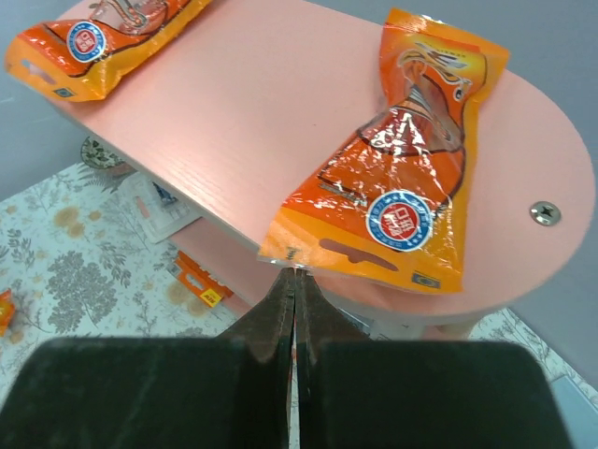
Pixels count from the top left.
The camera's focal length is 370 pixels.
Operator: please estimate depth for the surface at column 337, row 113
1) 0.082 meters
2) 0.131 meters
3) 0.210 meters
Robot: 3
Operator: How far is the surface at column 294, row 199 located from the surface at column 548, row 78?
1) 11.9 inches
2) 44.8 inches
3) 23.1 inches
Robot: 1
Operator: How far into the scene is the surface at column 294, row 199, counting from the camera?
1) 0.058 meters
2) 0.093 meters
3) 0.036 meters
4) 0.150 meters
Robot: 4
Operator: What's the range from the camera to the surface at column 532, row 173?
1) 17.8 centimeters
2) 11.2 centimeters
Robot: 1
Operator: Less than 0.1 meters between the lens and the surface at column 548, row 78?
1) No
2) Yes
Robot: 1
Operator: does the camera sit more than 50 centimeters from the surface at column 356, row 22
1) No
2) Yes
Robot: 1
